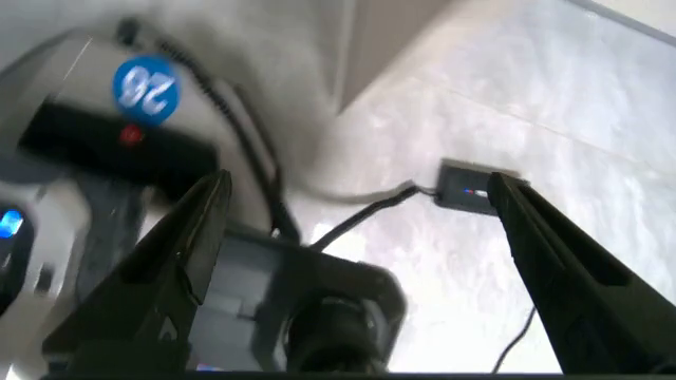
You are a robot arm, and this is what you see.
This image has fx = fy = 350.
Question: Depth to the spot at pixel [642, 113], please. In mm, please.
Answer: 880 mm.

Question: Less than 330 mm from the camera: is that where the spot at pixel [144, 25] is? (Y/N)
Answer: N.

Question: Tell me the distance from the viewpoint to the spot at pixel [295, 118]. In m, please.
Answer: 0.811 m.

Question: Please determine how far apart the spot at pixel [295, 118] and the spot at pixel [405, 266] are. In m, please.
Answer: 0.458 m.

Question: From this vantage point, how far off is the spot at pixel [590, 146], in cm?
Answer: 88.3 cm.

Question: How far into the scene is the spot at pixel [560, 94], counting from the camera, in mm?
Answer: 853 mm.

